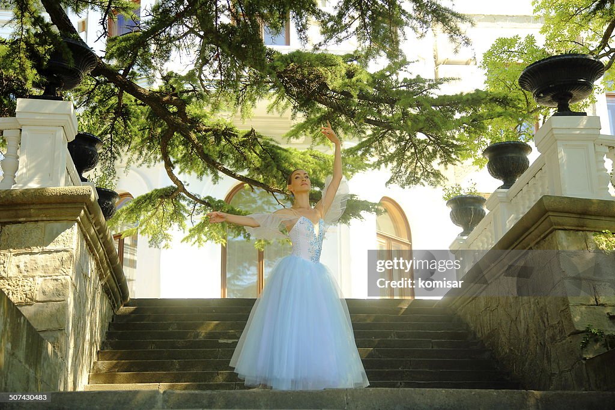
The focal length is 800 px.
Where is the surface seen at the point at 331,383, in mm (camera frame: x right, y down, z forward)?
(175, 1284, 5730)

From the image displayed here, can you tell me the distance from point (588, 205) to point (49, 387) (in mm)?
4839

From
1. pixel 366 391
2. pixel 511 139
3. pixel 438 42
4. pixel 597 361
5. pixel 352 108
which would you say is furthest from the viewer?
pixel 438 42

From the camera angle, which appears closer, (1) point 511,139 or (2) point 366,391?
(2) point 366,391

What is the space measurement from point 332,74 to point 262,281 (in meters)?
7.87

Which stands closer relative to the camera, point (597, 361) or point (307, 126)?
point (597, 361)

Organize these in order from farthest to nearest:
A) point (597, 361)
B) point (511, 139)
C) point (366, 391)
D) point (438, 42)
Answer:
point (438, 42)
point (511, 139)
point (597, 361)
point (366, 391)

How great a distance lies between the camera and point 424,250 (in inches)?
643

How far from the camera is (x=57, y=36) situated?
22.3 feet

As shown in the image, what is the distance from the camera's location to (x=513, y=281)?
8.09 meters

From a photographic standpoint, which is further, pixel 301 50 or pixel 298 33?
pixel 301 50

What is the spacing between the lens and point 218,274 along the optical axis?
1523 cm

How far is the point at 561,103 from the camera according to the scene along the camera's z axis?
786 centimetres

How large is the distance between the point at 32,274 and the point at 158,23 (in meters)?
2.47

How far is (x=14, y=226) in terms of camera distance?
7090mm

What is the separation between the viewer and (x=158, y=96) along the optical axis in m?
9.25

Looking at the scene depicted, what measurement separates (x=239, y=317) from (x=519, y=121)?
13.4 ft

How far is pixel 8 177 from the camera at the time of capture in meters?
7.18

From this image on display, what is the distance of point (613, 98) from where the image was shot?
17.7 metres

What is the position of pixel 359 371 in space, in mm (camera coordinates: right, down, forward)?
(388, 1241, 5938)

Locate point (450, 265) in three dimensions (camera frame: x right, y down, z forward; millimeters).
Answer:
(2404, 1012, 13414)

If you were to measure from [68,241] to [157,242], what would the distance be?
16.3 feet

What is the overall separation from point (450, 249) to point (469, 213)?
0.76 m
